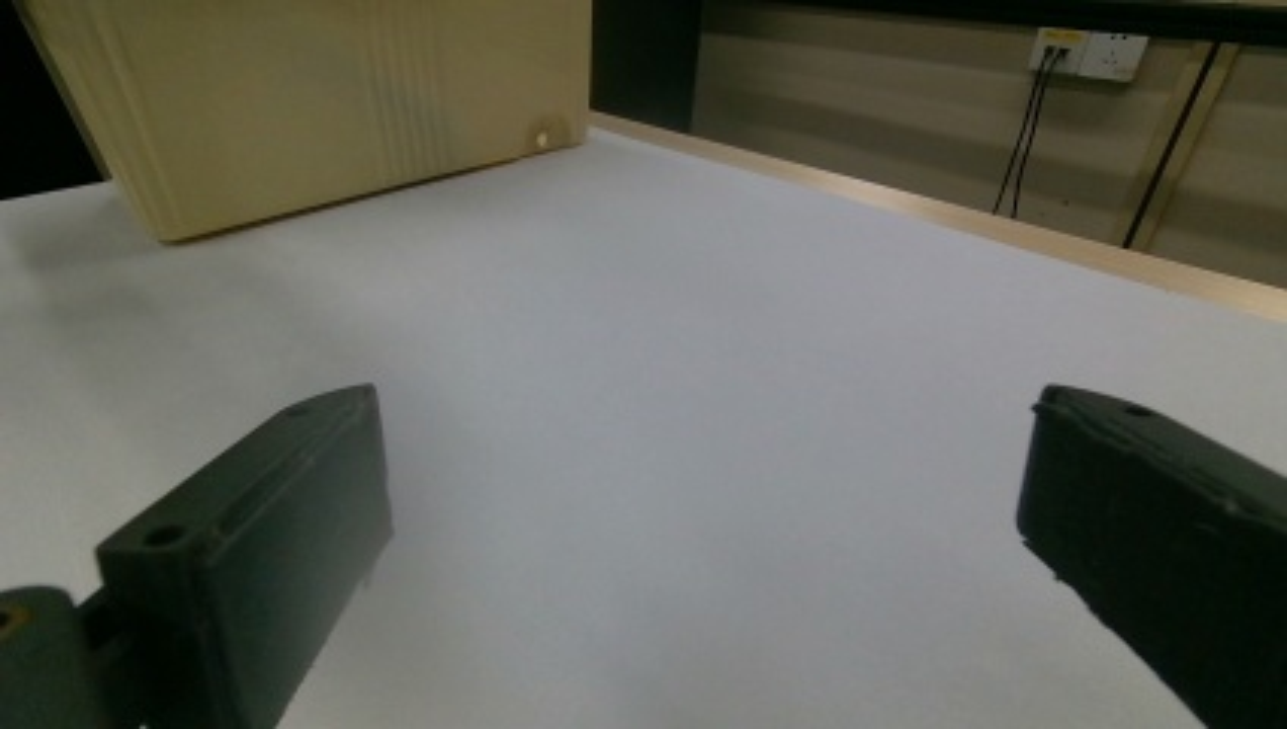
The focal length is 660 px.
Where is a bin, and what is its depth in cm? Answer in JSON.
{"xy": [305, 107], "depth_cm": 39.7}
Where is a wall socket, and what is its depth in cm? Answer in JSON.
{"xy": [1076, 53], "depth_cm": 115.0}
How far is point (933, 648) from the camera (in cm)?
17.4
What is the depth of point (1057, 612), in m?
0.18
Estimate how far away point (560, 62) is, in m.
0.51
